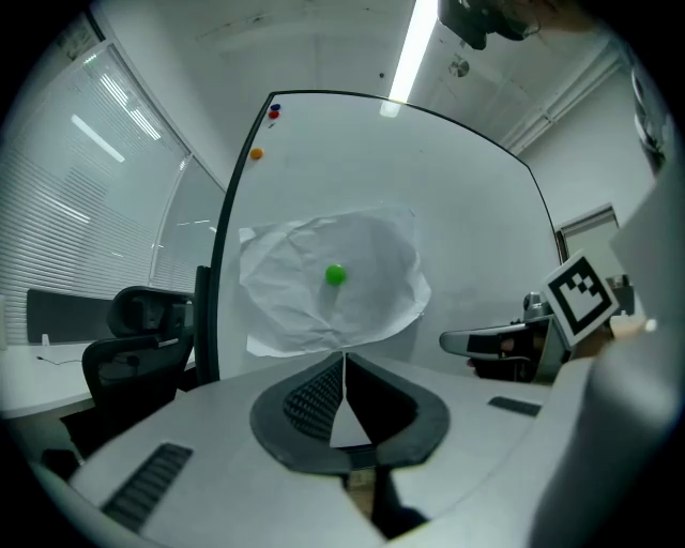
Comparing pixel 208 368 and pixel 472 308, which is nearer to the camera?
pixel 208 368

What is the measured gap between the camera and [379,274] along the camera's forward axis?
25.2cm

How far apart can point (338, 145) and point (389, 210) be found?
190 millimetres

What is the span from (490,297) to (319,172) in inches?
17.31

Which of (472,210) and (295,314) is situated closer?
(295,314)

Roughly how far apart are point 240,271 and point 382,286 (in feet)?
0.742

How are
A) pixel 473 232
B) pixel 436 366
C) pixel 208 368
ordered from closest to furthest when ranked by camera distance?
pixel 208 368 → pixel 436 366 → pixel 473 232

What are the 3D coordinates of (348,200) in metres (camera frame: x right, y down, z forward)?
(0.011, -0.130, 0.272)

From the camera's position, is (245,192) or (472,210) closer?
(245,192)

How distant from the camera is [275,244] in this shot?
243mm

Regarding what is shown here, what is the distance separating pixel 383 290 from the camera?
9.77 inches

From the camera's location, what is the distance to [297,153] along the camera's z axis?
28.3cm

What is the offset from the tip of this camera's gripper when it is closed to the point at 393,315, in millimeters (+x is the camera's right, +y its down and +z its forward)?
(73, 12, 133)

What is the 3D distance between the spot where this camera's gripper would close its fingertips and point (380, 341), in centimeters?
14.7

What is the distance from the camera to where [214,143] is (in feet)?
4.256

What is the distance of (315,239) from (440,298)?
0.239 meters

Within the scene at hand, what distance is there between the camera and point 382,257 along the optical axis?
25.6cm

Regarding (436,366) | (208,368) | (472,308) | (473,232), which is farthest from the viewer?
(473,232)

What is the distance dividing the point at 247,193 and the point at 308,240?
6.14 inches

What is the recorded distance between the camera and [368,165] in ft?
0.961

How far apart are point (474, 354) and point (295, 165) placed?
1.340ft

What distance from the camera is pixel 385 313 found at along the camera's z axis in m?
0.243

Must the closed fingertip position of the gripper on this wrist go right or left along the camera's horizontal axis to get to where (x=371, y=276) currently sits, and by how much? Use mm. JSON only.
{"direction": "right", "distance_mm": 39}

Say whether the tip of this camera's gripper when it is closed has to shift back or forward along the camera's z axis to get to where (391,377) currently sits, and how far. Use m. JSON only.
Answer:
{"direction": "back", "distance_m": 0.041}

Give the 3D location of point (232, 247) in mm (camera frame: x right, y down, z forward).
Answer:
(-182, -43, 238)

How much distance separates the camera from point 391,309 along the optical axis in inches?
9.63

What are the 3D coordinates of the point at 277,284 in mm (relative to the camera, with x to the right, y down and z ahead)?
(-97, 16, 233)
